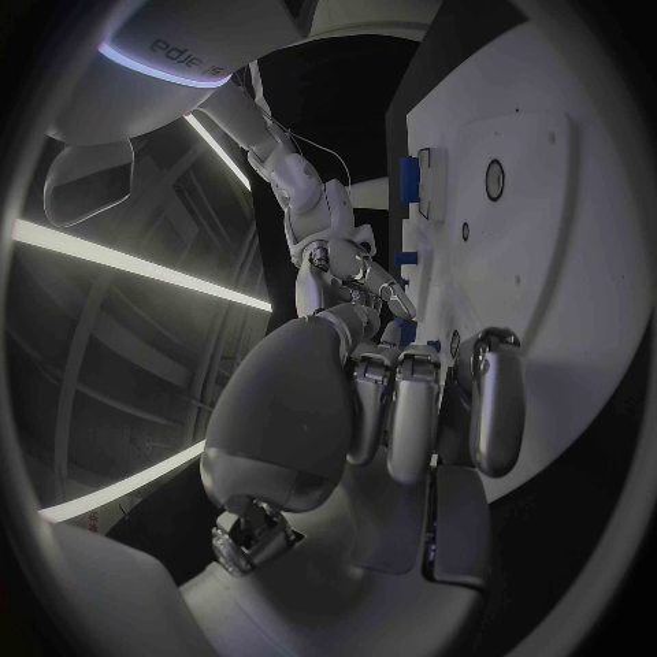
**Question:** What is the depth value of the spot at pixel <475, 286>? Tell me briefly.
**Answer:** The spot at pixel <475, 286> sits about 0.10 meters away.

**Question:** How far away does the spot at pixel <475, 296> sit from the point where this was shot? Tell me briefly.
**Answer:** It's about 0.10 meters away.

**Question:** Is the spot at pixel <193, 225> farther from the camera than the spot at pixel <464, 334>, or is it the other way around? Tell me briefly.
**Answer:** The spot at pixel <193, 225> is further.

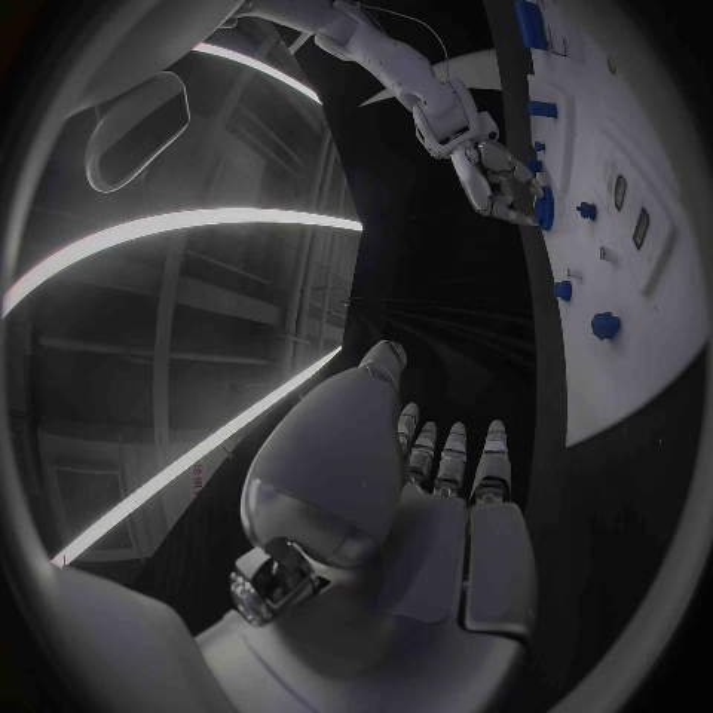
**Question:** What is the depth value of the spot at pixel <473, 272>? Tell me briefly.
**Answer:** The spot at pixel <473, 272> sits about 1.05 meters away.

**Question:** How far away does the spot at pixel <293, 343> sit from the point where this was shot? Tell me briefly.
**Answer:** It's about 2.62 meters away.

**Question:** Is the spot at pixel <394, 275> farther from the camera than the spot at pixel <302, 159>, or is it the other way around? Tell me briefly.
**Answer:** The spot at pixel <302, 159> is further.

